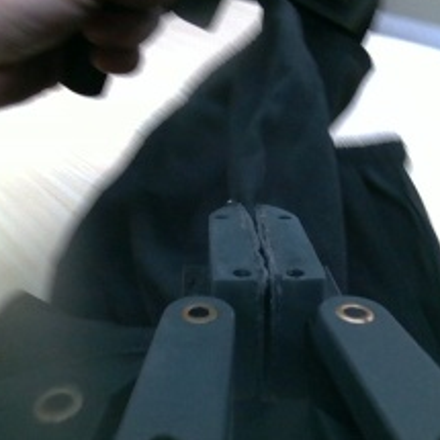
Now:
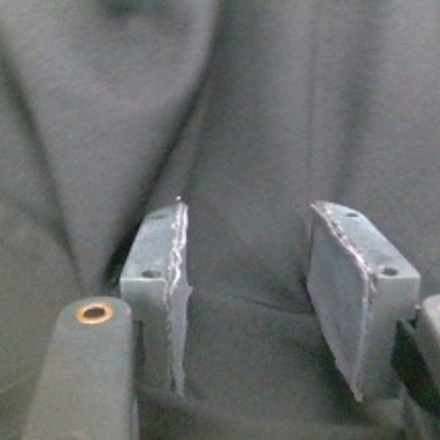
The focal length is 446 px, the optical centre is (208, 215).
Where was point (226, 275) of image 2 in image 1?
out of view
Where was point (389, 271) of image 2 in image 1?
moved
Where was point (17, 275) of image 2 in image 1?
out of view
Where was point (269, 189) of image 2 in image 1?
out of view
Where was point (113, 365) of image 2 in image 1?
on the gripper
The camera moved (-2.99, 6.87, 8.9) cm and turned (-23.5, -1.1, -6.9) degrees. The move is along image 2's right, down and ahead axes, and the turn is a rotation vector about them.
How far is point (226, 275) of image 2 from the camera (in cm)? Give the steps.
Same point in image 1: out of view, so can't triangulate
Depth by eye: about 14.9 cm
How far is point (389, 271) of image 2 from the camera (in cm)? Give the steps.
Same point in image 1: it moved, so can't triangulate
Depth by eye: about 8.3 cm
